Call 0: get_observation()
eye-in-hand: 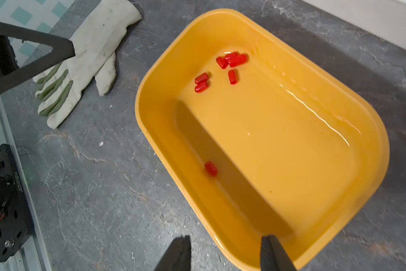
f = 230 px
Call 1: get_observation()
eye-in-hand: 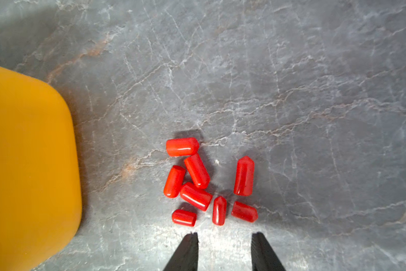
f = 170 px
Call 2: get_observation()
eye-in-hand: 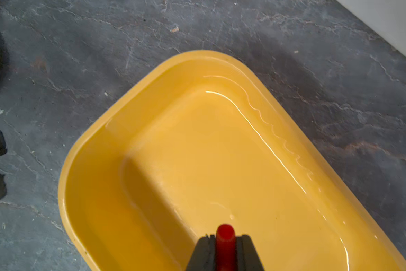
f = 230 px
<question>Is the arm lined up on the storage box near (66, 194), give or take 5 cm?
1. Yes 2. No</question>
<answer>2. No</answer>
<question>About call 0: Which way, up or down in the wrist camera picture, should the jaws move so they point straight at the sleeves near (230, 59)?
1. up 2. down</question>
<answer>1. up</answer>
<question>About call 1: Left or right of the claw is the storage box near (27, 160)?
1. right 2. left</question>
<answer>2. left</answer>
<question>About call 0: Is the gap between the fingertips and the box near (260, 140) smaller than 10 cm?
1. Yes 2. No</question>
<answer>2. No</answer>
